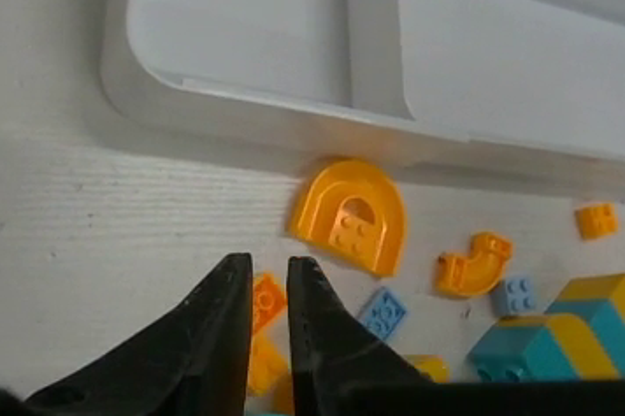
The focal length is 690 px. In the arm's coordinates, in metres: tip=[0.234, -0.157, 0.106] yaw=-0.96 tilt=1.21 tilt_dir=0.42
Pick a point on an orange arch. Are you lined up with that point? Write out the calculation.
Orange arch: at (350, 215)
Going straight down, the gripper lands at: (155, 314)
Offset right in the image ≈ 0.073 m
Offset up in the image ≈ 0.042 m
Image right, in the arm's axes = (cos(yaw), sin(yaw)) = (cos(-0.96), sin(-0.96)) = (0.574, -0.819)
Image up, in the arm's axes = (-sin(yaw), cos(yaw)) = (0.819, 0.574)
Move = offset right × image right + offset up × image up = 0.073 × (0.574, -0.819) + 0.042 × (0.819, 0.574) = (0.076, -0.036) m
Goal = tip + move = (0.234, -0.157) + (0.076, -0.036) = (0.310, -0.193) m
Length of the move = √(0.076² + (-0.036)²) = 0.084 m
Lined up (within 0.02 m)? 0.084 ≥ 0.02, so no
